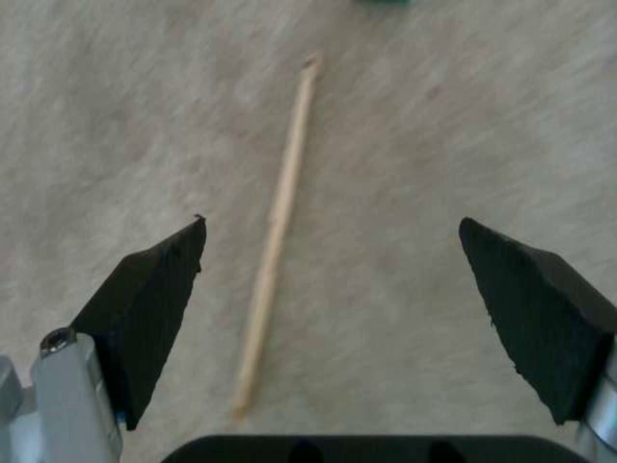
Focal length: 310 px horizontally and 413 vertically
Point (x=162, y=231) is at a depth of 0.317 meters.
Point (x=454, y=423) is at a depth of 0.257 meters.
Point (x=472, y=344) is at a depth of 0.258 meters.
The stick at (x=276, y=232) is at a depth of 0.297 meters.
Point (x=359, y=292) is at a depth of 0.278 meters.
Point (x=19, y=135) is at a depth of 0.369 meters.
